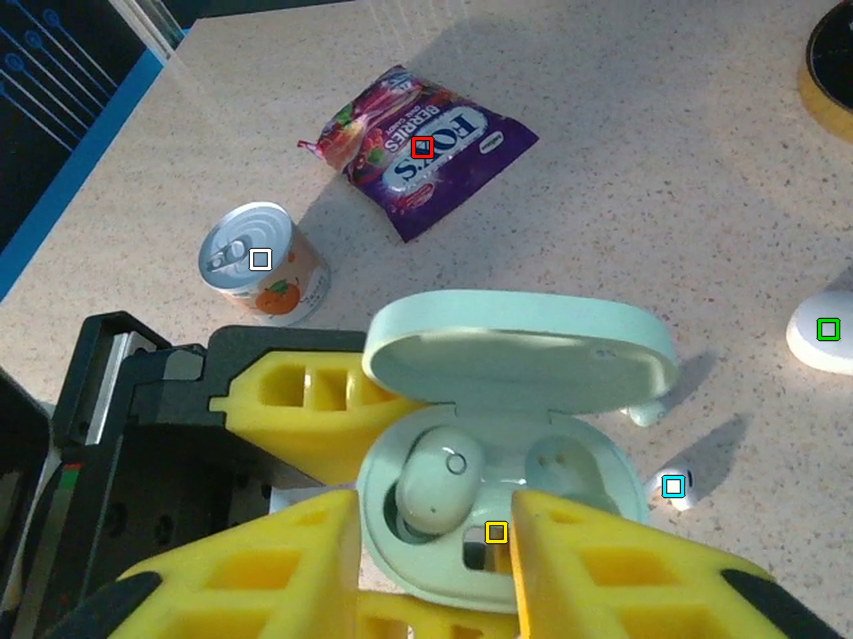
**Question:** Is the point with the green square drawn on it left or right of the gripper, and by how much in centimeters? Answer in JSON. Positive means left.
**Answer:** {"left_cm": -20.2}

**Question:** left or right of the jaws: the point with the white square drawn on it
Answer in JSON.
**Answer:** {"value": "left"}

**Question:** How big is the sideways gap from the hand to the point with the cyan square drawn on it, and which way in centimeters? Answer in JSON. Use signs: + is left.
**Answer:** {"left_cm": -12.3}

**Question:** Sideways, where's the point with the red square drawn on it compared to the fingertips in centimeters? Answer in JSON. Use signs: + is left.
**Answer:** {"left_cm": 0.8}

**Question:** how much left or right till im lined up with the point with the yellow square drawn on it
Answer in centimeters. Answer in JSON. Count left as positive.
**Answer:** {"left_cm": -1.2}

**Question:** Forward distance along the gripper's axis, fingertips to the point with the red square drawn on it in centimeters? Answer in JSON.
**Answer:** {"value_cm": 35.1}

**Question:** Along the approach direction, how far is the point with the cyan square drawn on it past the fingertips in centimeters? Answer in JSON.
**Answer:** {"value_cm": 13.2}

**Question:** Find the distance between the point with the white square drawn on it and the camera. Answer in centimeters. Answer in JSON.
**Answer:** {"value_cm": 35.6}

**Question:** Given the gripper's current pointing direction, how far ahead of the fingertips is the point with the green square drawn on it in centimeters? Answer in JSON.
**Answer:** {"value_cm": 16.8}

